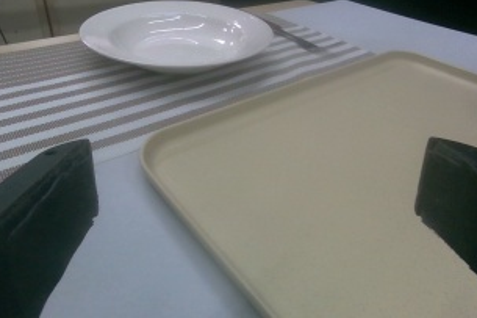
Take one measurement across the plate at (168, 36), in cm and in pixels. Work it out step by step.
Physical size: about 20.3 cm
Edges: (82, 37), (272, 37)
Size in the image = 272 - 82 = 190 px
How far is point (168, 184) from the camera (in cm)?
22.3
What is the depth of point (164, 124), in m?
0.284
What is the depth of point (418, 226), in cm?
20.6
